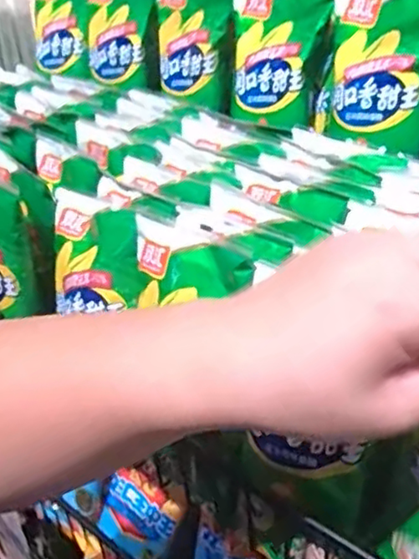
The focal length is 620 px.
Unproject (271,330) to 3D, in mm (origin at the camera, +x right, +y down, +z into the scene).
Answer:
(23, 19, 229)

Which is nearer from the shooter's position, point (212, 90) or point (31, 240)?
point (31, 240)

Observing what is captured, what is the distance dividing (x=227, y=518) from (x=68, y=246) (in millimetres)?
240

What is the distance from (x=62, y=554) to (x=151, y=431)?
0.99m

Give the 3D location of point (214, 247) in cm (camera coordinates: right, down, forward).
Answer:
(0.4, -2.0, 40.5)

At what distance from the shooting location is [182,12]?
0.64 metres

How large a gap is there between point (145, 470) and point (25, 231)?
11.86 inches

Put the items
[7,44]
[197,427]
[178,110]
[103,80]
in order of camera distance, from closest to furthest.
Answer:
1. [197,427]
2. [178,110]
3. [103,80]
4. [7,44]

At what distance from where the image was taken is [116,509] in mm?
695

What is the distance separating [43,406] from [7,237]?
0.25m

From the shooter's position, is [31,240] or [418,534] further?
[31,240]

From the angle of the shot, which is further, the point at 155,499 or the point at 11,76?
the point at 11,76

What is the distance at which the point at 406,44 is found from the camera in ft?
1.59

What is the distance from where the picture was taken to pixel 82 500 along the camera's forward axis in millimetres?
728

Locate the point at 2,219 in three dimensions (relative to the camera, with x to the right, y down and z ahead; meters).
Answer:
(-0.159, -0.046, 0.493)

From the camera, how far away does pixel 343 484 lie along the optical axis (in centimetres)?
35.7

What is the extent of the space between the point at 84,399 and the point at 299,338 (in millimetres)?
104

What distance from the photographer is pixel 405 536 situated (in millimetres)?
318

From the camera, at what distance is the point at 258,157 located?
51.0 centimetres

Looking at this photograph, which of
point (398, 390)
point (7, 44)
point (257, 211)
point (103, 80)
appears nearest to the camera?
point (398, 390)

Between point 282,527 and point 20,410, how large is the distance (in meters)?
0.20

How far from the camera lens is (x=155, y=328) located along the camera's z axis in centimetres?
26.6

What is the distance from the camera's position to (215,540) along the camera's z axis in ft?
2.03
